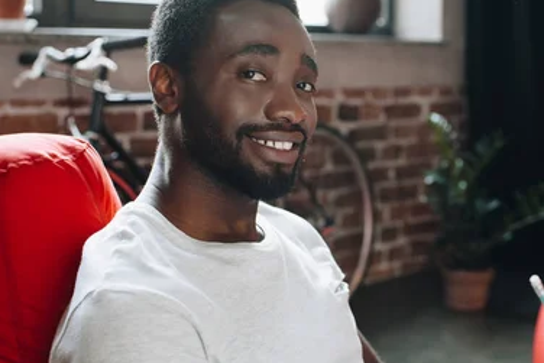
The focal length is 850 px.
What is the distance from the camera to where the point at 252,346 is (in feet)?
3.13

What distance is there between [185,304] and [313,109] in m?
0.34

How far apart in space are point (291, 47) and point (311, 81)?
59mm

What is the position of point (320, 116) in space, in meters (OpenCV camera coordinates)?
(0.19, -0.25, 3.28)

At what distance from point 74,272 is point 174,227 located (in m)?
0.14

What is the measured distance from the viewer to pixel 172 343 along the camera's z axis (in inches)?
34.0

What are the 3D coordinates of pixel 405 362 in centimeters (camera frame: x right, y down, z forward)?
(44, 59, 274)

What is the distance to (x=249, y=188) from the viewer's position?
1070mm

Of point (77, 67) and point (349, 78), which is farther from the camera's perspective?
point (349, 78)

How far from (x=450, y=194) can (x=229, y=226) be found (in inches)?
91.5

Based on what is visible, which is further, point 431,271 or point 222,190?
point 431,271

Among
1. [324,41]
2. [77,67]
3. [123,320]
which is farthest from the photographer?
[324,41]

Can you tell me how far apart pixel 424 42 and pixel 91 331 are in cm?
293

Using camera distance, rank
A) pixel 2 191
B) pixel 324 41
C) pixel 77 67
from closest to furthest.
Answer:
pixel 2 191 < pixel 77 67 < pixel 324 41

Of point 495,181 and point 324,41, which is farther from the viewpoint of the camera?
point 495,181

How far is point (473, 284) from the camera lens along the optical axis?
130 inches

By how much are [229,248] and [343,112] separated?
2370 mm

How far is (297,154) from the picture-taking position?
1.08 meters

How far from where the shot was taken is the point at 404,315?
3265 mm

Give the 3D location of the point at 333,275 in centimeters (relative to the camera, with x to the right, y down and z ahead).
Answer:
(9, 13, 119)

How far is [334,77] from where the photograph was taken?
3.27 m

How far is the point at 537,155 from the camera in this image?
3754mm

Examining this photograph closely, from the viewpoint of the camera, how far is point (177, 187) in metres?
1.08
